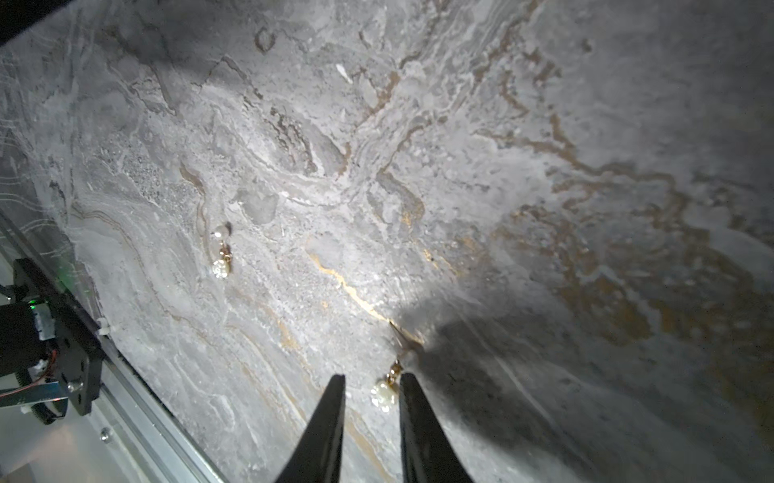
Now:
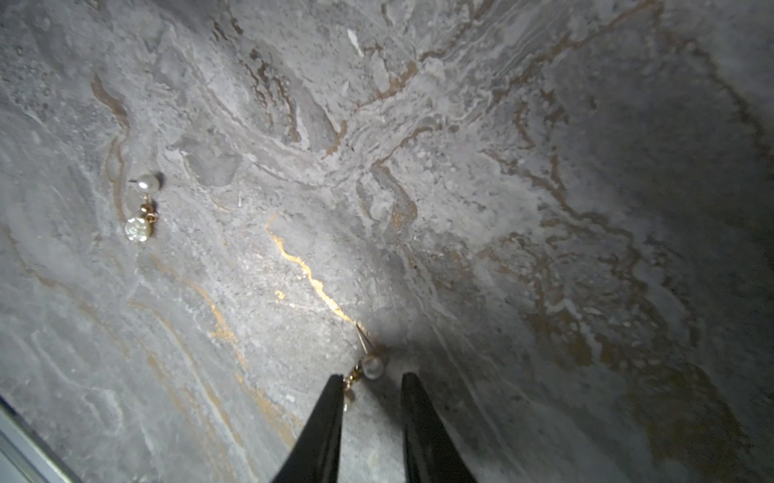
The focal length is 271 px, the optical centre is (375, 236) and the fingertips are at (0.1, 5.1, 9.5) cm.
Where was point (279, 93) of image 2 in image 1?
[295, 136]
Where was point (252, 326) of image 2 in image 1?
[309, 333]
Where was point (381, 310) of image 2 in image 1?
[409, 306]
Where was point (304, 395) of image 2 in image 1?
[358, 391]
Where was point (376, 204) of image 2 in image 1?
[387, 209]
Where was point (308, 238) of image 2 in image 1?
[337, 251]
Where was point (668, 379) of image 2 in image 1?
[767, 344]
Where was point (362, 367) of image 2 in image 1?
[399, 361]
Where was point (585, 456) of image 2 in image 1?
[668, 445]
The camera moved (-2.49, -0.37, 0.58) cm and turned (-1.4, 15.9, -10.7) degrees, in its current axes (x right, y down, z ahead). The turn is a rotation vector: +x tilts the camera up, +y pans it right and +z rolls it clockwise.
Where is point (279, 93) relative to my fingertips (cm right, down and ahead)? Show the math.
Same point in image 1: (295, 136)
Lens distortion: small
Without the rotation = (295, 136) rotated by (1.4, -15.9, 10.7) degrees = (227, 93)
Disparity in x = 227 - 279 = -52 px
Pixels from centre = 227 - 375 = -148 px
Depth = (focal length × move right - pixels from centre × move ahead) / disparity = (271 × (-2.49) - (-148) × 0.58) / (-52) = (-674.79 - (-85.84)) / (-52) = -588.95 / (-52) = 11.3 cm
Right of the camera ≈ -4.0 cm
Down from the camera ≈ -5.6 cm
From the fingertips = (right, down, depth) - fingertips = (-4.0, -5.6, 11.3) - (0.1, 5.1, 9.5) = (-4.1, -10.7, 1.8) cm
Between the fingers? no
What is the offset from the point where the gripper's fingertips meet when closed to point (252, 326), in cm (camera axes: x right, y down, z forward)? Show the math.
Same point in image 1: (309, 333)
Lens distortion: small
Without the rotation = (309, 333) rotated by (1.4, -15.9, 10.7) degrees = (203, 314)
Disparity in x = 203 - 252 = -49 px
Pixels from centre = 203 - 375 = -172 px
Depth = (focal length × move right - pixels from centre × move ahead) / disparity = (271 × (-2.49) - (-172) × 0.58) / (-49) = (-674.79 - (-99.76)) / (-49) = -575.03 / (-49) = 11.7 cm
Right of the camera ≈ -5.3 cm
Down from the camera ≈ 3.6 cm
From the fingertips = (right, down, depth) - fingertips = (-5.3, 3.6, 11.7) - (0.1, 5.1, 9.5) = (-5.4, -1.5, 2.2) cm
Between the fingers? no
